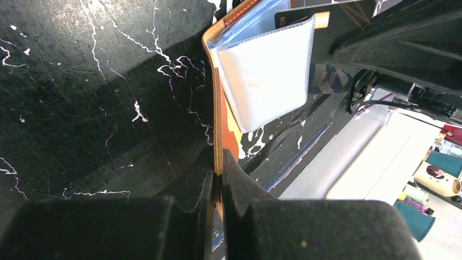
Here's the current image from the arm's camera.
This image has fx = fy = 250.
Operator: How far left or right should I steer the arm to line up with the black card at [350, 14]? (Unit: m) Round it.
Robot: 0.08 to the right
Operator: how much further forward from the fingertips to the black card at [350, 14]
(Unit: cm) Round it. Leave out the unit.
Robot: 6
